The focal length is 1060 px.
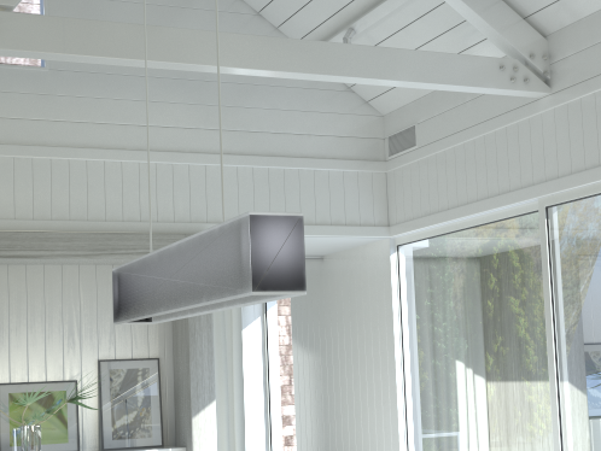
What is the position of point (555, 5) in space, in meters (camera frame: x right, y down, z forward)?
(1.62, -1.40, 6.85)

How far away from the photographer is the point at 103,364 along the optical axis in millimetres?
8270

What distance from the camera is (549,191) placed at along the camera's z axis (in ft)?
23.2

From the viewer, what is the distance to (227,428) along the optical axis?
961 cm

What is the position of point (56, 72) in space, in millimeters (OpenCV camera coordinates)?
(-1855, -1156, 8101)

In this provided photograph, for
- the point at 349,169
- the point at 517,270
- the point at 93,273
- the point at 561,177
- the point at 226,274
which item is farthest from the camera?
the point at 349,169

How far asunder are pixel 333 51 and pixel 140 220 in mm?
2477

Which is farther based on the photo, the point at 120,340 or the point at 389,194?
the point at 389,194

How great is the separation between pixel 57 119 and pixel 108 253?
108 cm

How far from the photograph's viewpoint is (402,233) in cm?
886

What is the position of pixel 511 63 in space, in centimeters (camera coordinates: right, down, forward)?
(137, -105, 698)

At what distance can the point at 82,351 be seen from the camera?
823 cm

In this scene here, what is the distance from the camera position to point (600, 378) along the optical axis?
662 centimetres

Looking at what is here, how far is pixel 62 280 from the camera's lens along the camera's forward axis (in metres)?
8.24

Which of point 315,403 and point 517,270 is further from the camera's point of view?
point 315,403

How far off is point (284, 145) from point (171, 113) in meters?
0.98

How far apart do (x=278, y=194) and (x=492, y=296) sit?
6.55 ft

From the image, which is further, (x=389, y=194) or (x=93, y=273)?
(x=389, y=194)

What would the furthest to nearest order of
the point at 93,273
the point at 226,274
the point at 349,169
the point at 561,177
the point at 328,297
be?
the point at 328,297 → the point at 349,169 → the point at 93,273 → the point at 561,177 → the point at 226,274

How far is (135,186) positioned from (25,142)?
2.90ft

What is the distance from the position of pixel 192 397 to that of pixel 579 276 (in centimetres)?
307

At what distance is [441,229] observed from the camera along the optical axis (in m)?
8.43

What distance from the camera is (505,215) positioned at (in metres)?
7.64
